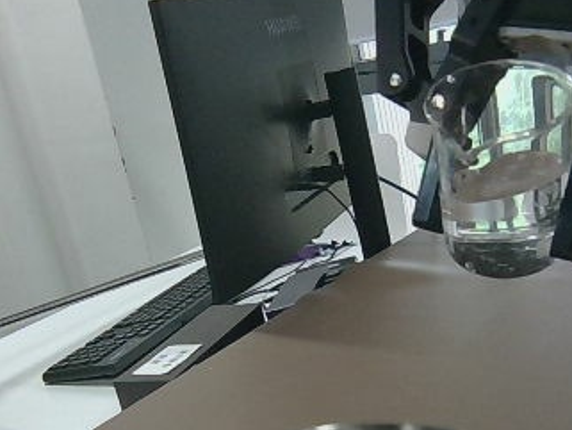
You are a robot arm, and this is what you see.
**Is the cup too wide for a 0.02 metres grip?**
yes

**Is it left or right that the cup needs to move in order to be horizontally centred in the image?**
left

